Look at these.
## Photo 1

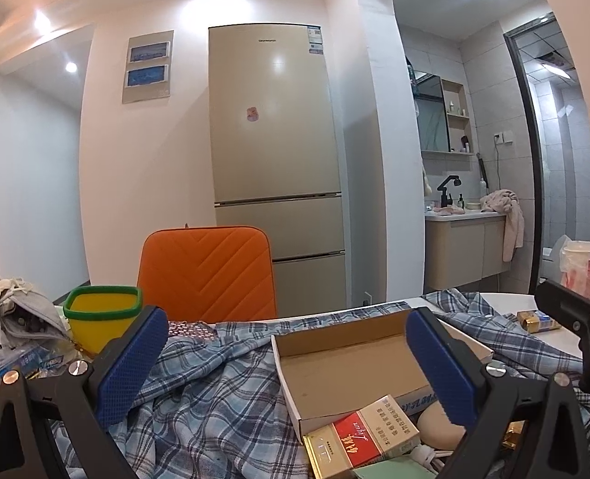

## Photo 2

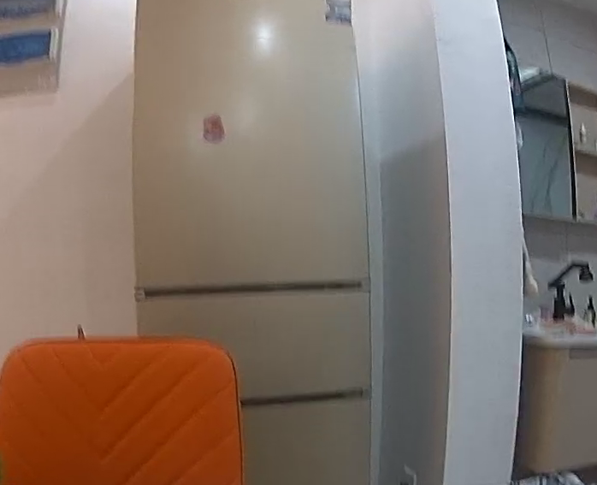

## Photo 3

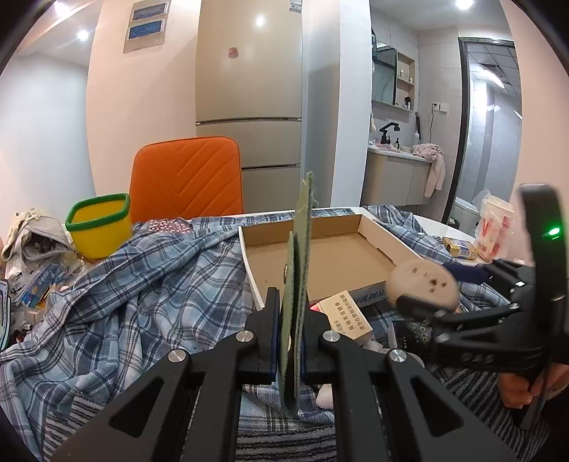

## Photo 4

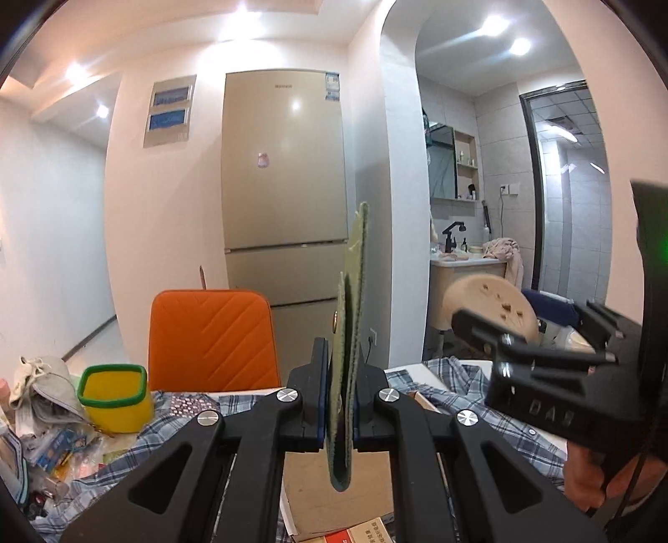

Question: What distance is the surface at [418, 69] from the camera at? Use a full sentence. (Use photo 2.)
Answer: Seen from the camera, the surface at [418, 69] lies at a depth of 4.9 ft.

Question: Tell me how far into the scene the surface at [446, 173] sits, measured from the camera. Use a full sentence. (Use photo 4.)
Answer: The surface at [446, 173] appears at a camera distance of 5.6 ft.

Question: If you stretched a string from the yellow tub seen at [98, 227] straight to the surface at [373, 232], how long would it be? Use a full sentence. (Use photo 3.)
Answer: The direct distance between the yellow tub seen at [98, 227] and the surface at [373, 232] works out to 1.6 ft.

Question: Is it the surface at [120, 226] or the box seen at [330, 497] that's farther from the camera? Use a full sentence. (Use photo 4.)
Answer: Of the surface at [120, 226] and the box seen at [330, 497], the one with the larger depth is the surface at [120, 226].

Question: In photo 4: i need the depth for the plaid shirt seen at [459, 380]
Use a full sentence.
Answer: The plaid shirt seen at [459, 380] is at a depth of 1.4 ft.

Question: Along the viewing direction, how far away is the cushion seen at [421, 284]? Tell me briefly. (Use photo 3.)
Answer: The cushion seen at [421, 284] sits 0.6 ft from the camera.

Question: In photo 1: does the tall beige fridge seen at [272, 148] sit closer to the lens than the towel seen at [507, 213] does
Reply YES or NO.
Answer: YES

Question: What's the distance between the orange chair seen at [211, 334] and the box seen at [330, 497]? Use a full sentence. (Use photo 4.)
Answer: Between the orange chair seen at [211, 334] and the box seen at [330, 497], the distance is 1.4 ft.

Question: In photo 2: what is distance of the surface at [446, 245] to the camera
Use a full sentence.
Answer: From where the picture was taken, the surface at [446, 245] is about 4.5 ft away.

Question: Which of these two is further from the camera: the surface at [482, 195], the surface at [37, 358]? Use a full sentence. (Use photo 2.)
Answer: Measured from the camera, the farther of the surface at [482, 195] and the surface at [37, 358] is the surface at [482, 195].

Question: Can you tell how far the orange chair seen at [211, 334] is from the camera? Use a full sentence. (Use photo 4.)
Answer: The orange chair seen at [211, 334] has a depth from the camera of 1.7 ft.

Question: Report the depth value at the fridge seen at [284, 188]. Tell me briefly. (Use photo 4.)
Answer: The depth of the fridge seen at [284, 188] is 3.2 ft.

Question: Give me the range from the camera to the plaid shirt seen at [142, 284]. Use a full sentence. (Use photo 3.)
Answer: The distance between the lens and the plaid shirt seen at [142, 284] is 0.8 ft.

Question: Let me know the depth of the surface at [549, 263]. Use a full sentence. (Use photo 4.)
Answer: In camera coordinates, the surface at [549, 263] has a depth of 7.6 ft.

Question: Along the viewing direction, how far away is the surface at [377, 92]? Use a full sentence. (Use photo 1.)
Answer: Along the camera's viewing axis, the surface at [377, 92] is 4.0 ft out.

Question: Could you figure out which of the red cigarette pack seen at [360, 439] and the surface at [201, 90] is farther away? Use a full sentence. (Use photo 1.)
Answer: Between the red cigarette pack seen at [360, 439] and the surface at [201, 90], the more distant from the lens is the surface at [201, 90].

